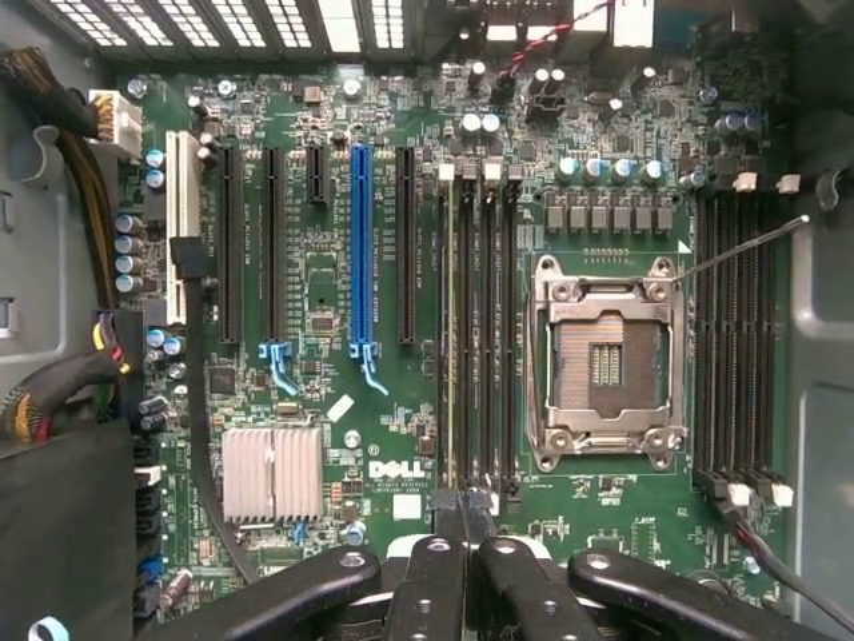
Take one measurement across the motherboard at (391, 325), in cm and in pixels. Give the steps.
Real span ≈ 30.7 cm
Endpoints: (148, 330), (784, 318)
Span in the image = √((784 - 148)² + (330 - 318)²) = 636 px
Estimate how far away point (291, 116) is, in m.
0.248
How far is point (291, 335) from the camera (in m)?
0.251
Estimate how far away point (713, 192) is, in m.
0.239
